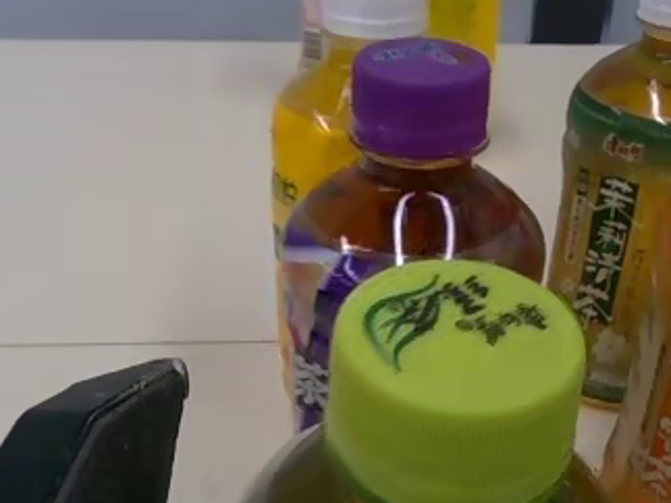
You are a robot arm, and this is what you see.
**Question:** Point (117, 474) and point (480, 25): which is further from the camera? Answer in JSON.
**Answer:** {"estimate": "point (480, 25)"}

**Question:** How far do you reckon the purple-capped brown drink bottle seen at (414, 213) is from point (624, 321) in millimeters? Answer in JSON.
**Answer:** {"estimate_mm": 132}

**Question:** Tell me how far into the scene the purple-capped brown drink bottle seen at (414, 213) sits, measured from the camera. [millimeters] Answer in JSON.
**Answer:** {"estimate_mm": 174}

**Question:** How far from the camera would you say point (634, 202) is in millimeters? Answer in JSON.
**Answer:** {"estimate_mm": 252}

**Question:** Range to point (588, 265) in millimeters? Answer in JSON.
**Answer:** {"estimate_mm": 270}

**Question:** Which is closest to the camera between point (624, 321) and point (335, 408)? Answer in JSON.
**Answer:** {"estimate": "point (335, 408)"}

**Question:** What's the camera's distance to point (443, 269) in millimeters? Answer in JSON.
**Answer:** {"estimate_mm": 104}

